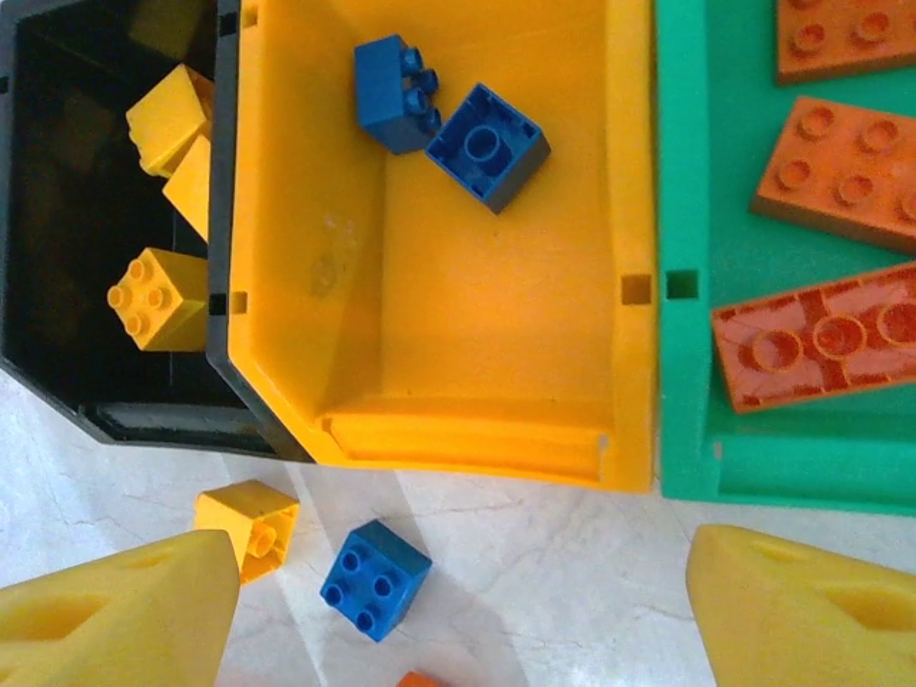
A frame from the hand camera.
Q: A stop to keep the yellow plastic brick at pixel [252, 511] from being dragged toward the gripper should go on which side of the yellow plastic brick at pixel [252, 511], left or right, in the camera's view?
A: Right
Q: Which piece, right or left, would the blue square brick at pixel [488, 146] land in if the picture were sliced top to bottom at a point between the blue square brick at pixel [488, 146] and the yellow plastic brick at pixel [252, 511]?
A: Right
